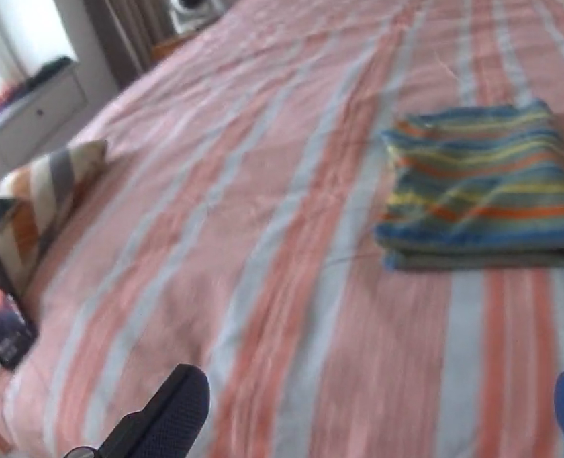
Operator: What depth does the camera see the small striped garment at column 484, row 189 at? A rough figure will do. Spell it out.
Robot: thirteen inches
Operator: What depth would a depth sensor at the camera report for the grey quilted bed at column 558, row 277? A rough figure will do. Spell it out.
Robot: no grey quilted bed in view
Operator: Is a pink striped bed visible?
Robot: yes
